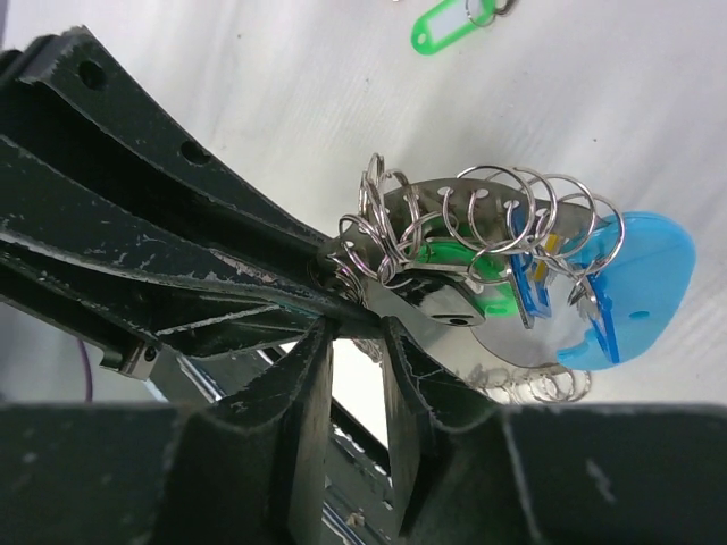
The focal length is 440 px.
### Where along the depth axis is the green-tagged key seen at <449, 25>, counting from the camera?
237 millimeters.

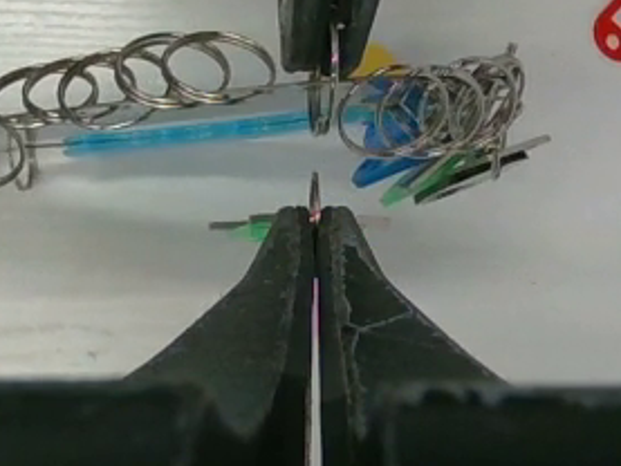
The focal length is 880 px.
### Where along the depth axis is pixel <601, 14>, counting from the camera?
325 millimeters.

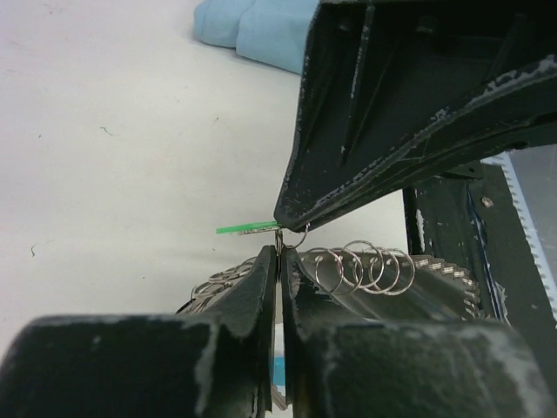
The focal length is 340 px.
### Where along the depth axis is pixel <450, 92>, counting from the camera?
90 millimeters.

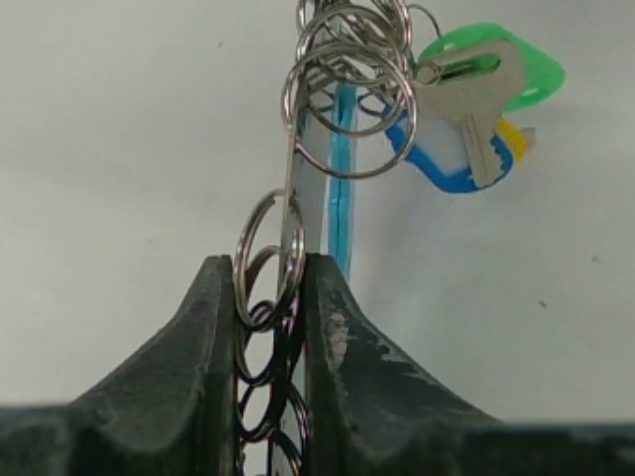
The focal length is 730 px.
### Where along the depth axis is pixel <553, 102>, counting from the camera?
250 millimeters.

